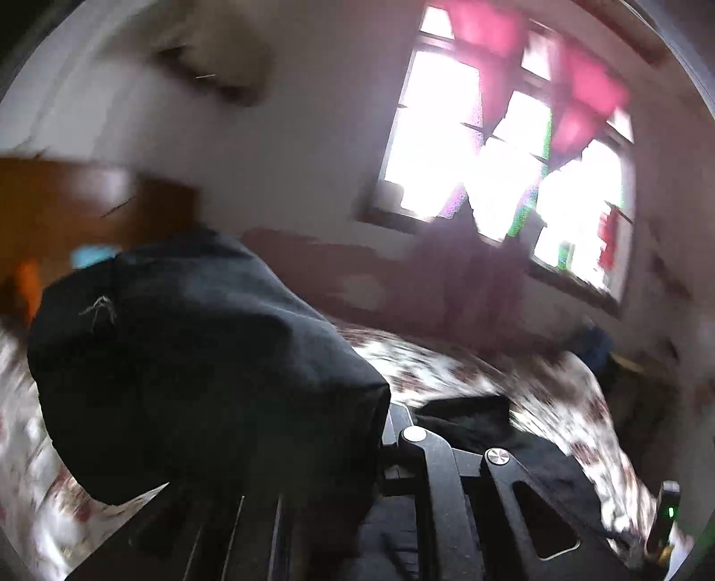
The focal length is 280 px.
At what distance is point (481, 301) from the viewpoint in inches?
47.46

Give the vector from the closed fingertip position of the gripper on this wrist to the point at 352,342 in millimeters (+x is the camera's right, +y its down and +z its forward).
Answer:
(0, 77, 831)

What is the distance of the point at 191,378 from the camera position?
84 mm

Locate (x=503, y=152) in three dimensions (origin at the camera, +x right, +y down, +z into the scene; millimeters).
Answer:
(804, -838, 1125)

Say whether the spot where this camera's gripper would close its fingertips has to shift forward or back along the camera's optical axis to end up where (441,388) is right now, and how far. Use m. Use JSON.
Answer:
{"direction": "forward", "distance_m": 0.690}

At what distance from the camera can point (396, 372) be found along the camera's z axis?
85.6cm

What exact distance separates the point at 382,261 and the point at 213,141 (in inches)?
46.85

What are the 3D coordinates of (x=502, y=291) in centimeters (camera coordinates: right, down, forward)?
(71.8, -9.2, 118.0)

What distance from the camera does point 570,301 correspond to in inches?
46.94

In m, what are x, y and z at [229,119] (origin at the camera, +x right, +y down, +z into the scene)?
(-0.711, -1.107, 1.194)

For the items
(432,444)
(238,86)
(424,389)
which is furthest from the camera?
(238,86)

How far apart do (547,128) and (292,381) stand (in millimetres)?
1754

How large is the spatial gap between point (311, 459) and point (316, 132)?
58.43 inches

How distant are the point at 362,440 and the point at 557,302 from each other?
5.216 feet

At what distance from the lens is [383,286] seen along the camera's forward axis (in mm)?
1316

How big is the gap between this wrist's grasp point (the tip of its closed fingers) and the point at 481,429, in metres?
0.481

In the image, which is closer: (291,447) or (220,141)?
(291,447)

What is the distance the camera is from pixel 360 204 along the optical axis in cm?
125.6

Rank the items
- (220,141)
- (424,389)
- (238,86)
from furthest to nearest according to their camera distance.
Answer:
(220,141) > (238,86) > (424,389)

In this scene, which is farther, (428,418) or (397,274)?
(397,274)

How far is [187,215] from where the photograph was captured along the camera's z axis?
1196 mm

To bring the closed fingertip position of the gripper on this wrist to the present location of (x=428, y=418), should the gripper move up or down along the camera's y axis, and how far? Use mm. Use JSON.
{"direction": "down", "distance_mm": 172}

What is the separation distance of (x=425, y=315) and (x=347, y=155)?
2.866ft

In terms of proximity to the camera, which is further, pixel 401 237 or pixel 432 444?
pixel 401 237

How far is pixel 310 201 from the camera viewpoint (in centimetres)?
127.7

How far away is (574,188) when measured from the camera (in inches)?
44.00

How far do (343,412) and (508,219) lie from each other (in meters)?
1.443
